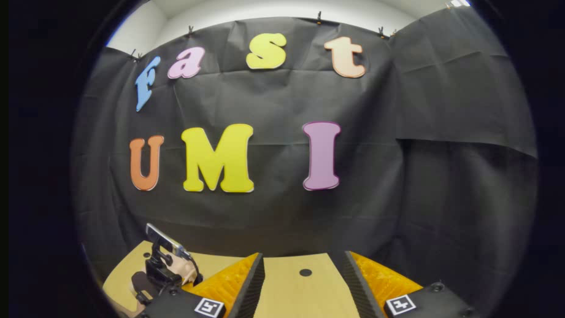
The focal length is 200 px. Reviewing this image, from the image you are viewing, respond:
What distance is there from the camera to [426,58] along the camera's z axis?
67.1 cm

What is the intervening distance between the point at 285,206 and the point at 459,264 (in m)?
0.872

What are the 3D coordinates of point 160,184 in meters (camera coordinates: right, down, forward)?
(-0.555, 0.104, 0.786)

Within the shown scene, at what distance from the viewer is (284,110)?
825 mm

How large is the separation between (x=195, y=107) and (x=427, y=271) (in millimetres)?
1418

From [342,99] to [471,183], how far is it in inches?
27.06

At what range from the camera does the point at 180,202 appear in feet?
2.658

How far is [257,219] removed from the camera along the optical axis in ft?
2.726

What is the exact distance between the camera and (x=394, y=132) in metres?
0.890

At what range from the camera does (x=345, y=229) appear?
86.4cm

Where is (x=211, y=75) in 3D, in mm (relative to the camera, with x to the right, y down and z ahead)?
(-326, -443, 810)

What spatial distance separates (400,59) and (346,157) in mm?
698

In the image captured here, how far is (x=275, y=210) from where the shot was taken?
83.3cm

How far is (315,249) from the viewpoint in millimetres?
854

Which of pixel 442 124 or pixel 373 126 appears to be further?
pixel 373 126

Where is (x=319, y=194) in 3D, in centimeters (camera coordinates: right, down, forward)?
(16.2, 16.9, 84.6)

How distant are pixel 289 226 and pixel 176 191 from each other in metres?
0.543

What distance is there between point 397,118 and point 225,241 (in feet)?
3.564

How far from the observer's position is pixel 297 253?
33.39 inches
